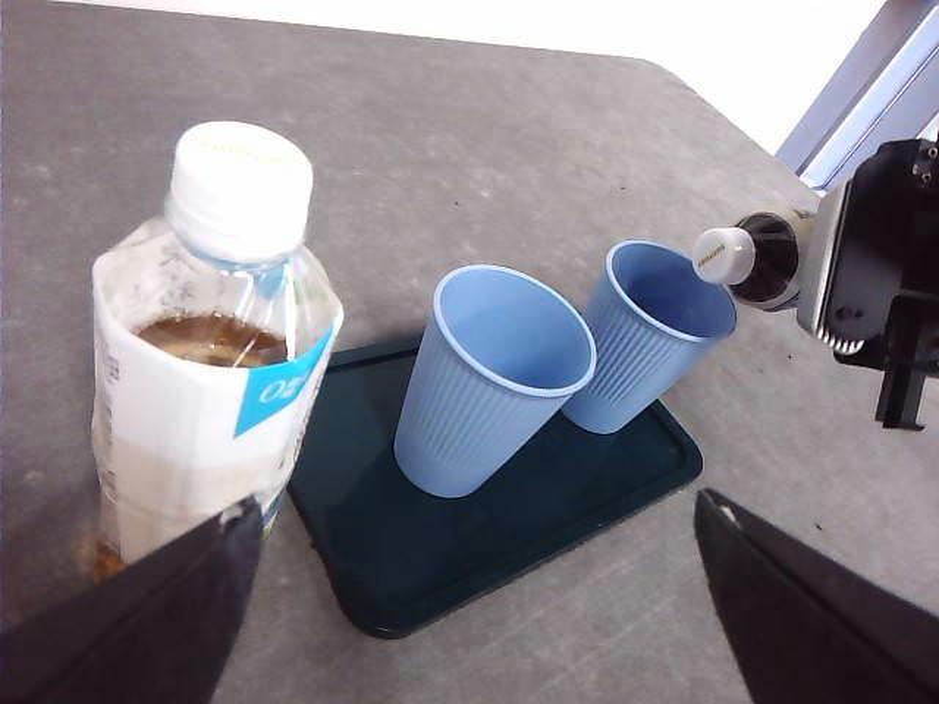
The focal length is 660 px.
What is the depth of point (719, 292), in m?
0.394
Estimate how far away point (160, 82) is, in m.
0.532
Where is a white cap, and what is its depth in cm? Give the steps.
Location: (236, 206)
Edges: (227, 260), (250, 125)
Span in the image = √((250 − 227)² + (260 − 125)²) = 137 px
Actual span ≈ 3.3 cm
Distance from the camera = focal length × actual span ÷ span in the image = 660 × 3.3 ÷ 137 = 15.9 cm
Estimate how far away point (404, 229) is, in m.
0.524
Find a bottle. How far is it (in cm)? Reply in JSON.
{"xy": [220, 311], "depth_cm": 16.3}
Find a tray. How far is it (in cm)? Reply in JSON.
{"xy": [408, 553], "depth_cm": 33.5}
